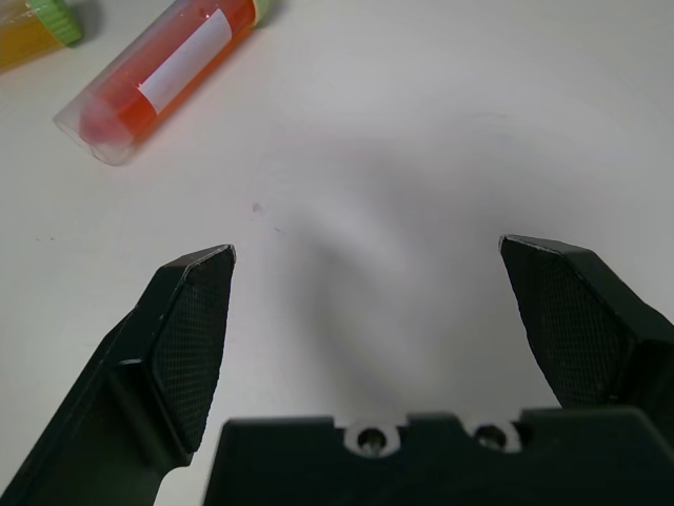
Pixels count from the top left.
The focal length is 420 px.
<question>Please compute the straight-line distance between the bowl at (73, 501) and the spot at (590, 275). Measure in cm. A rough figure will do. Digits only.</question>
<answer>not in the image</answer>
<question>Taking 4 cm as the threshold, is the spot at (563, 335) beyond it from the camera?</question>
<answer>yes</answer>
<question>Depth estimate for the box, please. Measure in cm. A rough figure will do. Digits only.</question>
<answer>not found</answer>
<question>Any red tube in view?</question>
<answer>yes</answer>
